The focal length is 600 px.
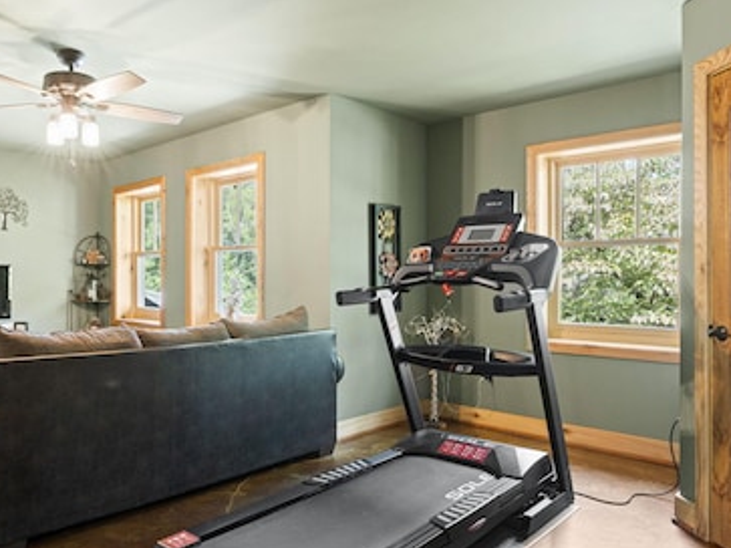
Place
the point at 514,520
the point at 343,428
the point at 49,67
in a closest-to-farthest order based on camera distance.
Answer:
the point at 514,520, the point at 49,67, the point at 343,428

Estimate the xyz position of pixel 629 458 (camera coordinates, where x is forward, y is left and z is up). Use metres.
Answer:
(4.41, -1.73, -1.25)

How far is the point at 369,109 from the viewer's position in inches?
191

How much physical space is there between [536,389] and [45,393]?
3.58 m

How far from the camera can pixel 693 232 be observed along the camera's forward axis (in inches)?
126

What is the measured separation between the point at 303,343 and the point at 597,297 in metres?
2.30

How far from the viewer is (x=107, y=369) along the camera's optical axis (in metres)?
2.76

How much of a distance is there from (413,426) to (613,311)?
1.92 m

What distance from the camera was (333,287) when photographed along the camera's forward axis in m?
4.51

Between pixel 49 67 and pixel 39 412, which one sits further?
pixel 49 67

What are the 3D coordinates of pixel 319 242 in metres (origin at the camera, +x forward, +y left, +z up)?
(4.54, 0.37, 0.24)

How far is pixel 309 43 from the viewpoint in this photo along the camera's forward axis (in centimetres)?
351

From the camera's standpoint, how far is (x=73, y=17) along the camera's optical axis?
293 centimetres

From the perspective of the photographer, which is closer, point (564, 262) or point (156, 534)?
point (156, 534)

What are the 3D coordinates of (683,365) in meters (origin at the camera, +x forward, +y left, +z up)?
(3.30, -1.54, -0.46)

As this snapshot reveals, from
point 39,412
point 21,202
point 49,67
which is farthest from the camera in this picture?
point 21,202

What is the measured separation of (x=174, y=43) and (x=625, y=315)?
11.9 ft

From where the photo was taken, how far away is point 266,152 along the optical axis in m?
4.95

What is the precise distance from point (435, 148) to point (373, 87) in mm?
1214

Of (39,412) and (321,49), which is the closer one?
(39,412)

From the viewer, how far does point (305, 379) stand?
3.87 m

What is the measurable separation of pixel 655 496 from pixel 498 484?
3.86 feet

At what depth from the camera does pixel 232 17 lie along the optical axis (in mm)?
3085
